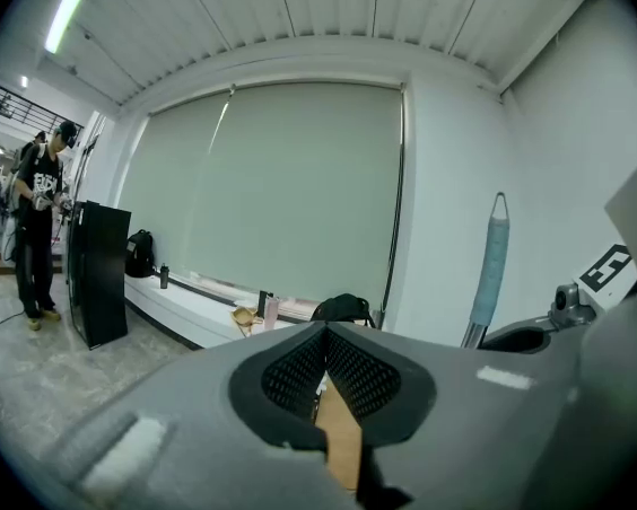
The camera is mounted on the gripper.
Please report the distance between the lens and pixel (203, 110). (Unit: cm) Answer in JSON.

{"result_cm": 129.2}

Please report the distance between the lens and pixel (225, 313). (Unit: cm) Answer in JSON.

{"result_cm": 122.8}

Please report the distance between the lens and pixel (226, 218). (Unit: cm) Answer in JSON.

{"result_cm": 128.3}

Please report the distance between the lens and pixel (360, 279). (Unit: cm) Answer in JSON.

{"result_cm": 117.7}

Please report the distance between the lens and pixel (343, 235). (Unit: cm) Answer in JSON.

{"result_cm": 117.6}

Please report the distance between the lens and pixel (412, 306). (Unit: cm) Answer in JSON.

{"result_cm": 91.9}

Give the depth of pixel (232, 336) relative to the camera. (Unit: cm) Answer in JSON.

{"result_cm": 107.1}

